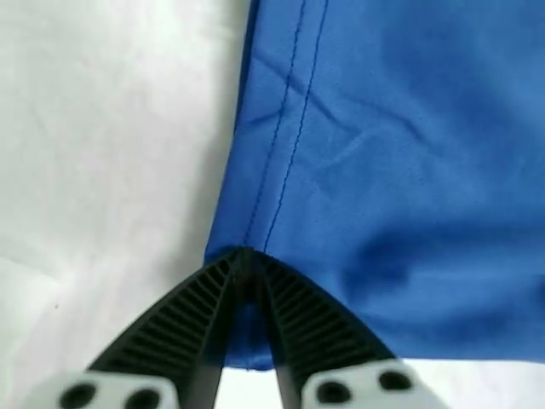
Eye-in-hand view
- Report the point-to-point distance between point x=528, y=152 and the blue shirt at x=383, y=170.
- 5.0 centimetres.
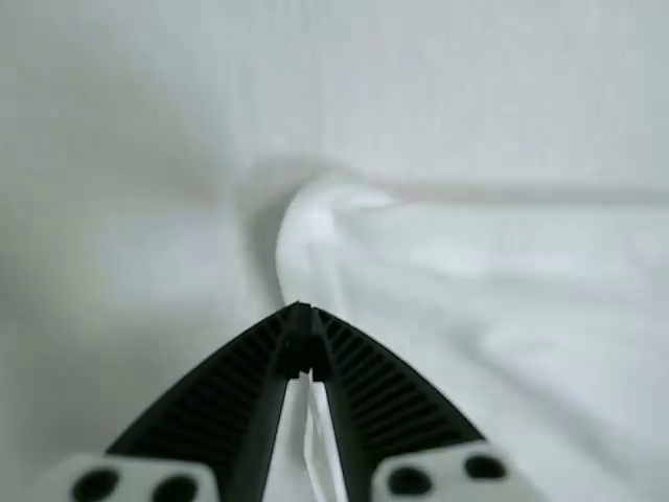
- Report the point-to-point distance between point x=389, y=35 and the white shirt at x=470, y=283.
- 8.8 centimetres.
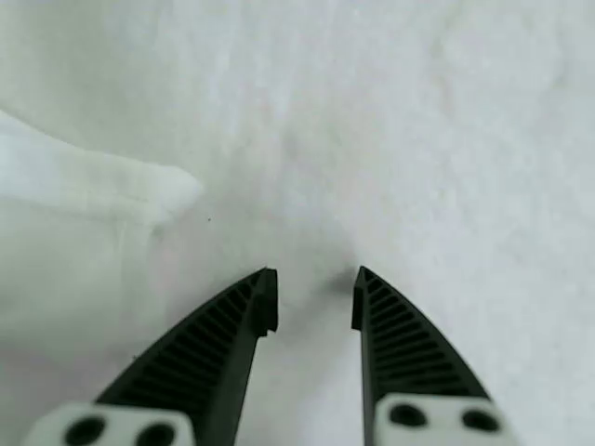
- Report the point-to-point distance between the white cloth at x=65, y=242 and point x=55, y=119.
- 4.0 centimetres.
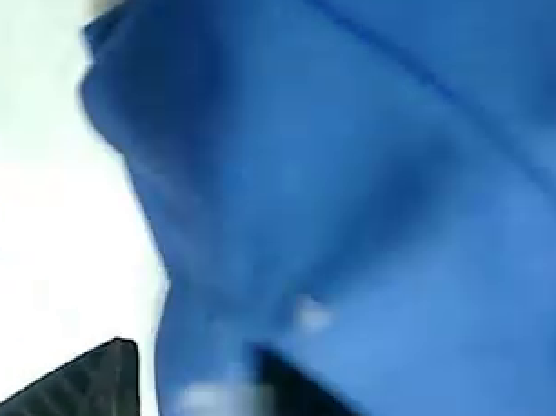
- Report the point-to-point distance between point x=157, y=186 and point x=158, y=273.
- 2.4 centimetres.
